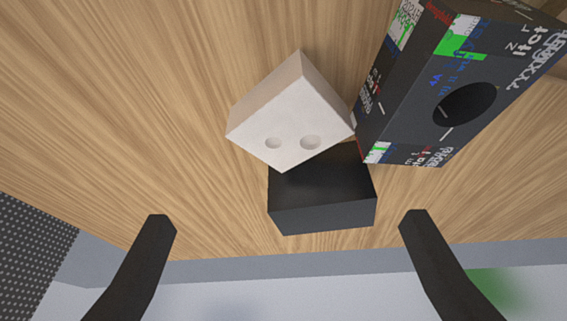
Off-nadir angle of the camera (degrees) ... 51
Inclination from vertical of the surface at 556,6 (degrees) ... 0
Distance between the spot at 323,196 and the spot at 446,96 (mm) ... 96
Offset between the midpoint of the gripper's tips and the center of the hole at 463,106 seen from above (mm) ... 92
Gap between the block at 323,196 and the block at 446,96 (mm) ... 22
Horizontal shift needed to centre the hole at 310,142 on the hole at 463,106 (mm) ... 78
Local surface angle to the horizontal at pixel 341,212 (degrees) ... 0
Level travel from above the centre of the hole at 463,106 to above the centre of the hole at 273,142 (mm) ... 100
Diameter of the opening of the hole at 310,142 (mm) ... 15
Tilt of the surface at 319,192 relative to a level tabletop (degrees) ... 90
